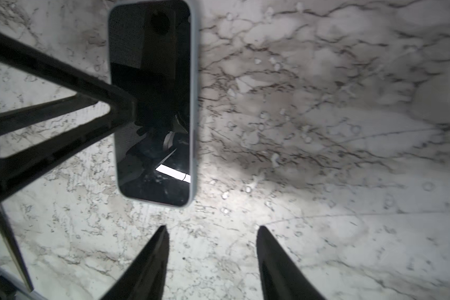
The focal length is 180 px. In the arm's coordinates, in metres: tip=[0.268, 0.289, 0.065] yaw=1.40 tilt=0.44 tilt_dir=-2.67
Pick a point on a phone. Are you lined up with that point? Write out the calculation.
Phone: at (152, 25)
Going straight down, the gripper lands at: (228, 194)
Offset right in the image ≈ -0.056 m
Offset up in the image ≈ 0.122 m
Image right, in the arm's axes = (cos(yaw), sin(yaw)) = (cos(1.40), sin(1.40)) = (0.170, 0.985)
Image up, in the arm's axes = (-sin(yaw), cos(yaw)) = (-0.985, 0.170)
Move = offset right × image right + offset up × image up = -0.056 × (0.170, 0.985) + 0.122 × (-0.985, 0.170) = (-0.130, -0.034) m
Target = tip + move = (0.268, 0.289) + (-0.130, -0.034) = (0.138, 0.255) m
Length of the move = √((-0.130)² + (-0.034)²) = 0.134 m
Lined up (within 0.02 m)? 0.134 ≥ 0.02, so no
